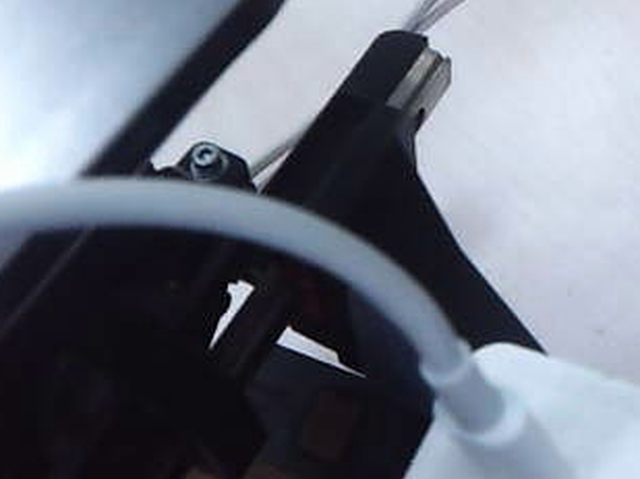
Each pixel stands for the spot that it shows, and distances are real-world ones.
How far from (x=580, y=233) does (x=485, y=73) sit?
73 millimetres

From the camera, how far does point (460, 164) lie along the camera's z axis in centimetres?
28.6

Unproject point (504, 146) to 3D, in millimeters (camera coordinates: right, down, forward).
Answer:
(56, -28, 279)

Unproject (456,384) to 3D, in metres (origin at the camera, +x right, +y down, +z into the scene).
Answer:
(0.015, 0.016, 0.107)

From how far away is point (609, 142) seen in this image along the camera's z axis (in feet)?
0.85

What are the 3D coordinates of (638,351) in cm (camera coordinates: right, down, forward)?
(7.8, 2.8, 22.6)

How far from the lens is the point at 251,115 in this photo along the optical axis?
0.35 metres

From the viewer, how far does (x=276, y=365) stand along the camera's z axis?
0.793 ft

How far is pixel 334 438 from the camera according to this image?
0.22 m

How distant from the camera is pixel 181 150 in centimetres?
36.8

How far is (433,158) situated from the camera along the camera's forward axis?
0.962 feet

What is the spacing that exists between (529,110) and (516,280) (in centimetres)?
5.7

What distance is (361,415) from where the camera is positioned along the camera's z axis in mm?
222

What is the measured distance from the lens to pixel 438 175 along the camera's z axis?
28.9 centimetres
